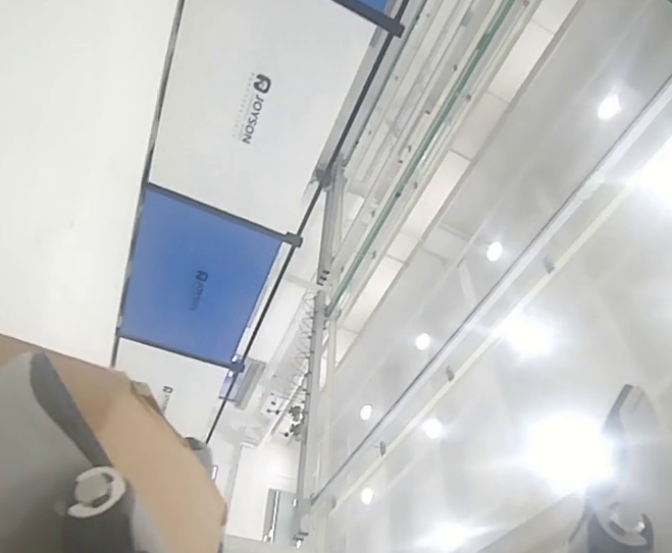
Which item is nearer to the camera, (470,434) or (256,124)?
(256,124)

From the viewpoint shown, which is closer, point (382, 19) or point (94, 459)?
point (94, 459)

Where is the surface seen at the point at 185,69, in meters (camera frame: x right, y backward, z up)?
(-0.841, -2.990, 1.145)

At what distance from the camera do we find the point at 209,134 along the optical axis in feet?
10.352

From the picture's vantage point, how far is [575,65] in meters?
4.780

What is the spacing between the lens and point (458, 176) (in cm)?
603.9

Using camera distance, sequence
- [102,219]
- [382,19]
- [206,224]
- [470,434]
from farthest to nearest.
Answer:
[470,434]
[206,224]
[382,19]
[102,219]

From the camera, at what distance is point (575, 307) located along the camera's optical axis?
4.672 m

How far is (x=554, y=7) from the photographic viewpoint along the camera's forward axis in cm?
493.3

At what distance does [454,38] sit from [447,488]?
506.2cm

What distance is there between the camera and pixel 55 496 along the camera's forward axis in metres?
0.081

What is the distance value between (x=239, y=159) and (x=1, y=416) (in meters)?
3.262

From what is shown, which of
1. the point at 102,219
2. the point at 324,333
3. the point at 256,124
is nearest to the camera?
the point at 102,219

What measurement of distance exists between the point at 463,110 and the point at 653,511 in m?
5.754

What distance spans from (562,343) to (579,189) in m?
1.500

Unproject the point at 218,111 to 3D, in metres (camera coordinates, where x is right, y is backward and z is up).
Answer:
(-0.680, -3.080, 0.949)

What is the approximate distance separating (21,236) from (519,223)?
5.315 metres

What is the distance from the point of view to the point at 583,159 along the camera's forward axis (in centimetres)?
456.2

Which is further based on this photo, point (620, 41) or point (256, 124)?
point (620, 41)

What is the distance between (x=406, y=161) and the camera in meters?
5.884

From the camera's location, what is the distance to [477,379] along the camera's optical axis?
221.05 inches

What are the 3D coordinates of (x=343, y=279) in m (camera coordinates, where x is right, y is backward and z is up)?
(0.101, -6.752, -0.047)

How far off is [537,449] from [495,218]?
2.590m
